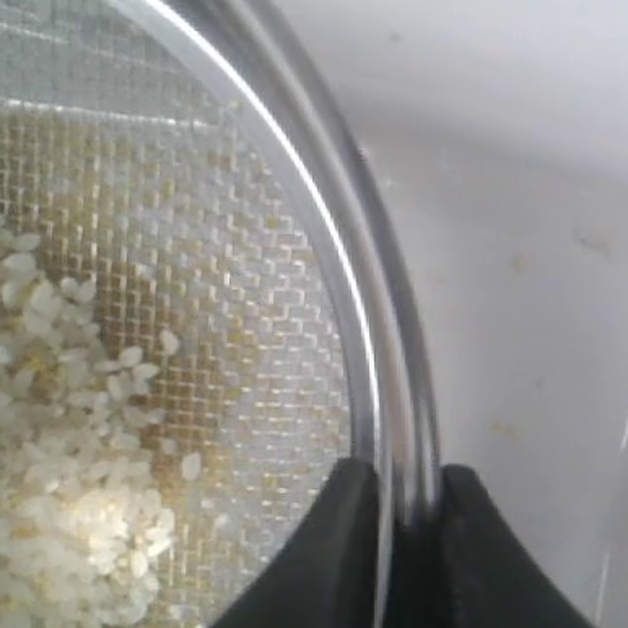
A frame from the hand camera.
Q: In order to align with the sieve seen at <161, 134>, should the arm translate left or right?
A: Left
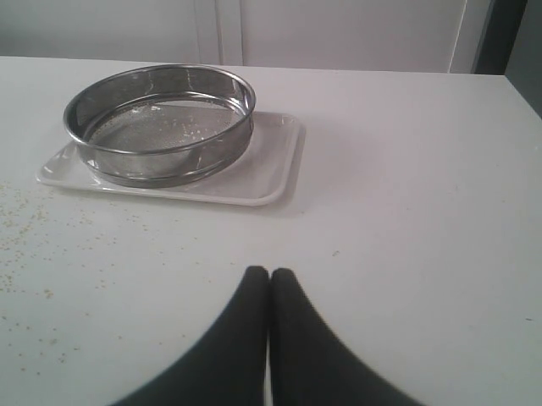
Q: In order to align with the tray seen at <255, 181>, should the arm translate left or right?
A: Left
